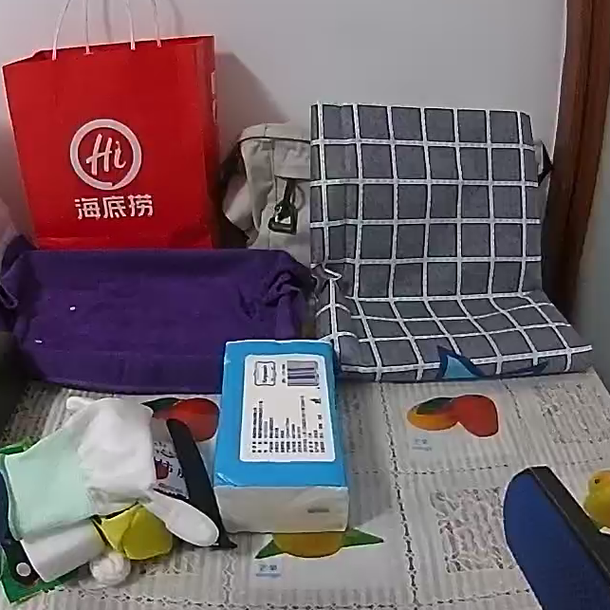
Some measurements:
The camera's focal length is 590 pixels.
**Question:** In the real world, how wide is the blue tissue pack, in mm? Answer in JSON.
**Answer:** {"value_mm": 88}

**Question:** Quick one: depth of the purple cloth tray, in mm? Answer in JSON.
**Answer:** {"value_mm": 625}

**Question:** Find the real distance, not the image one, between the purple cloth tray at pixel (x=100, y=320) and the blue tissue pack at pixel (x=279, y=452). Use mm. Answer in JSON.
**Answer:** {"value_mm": 315}

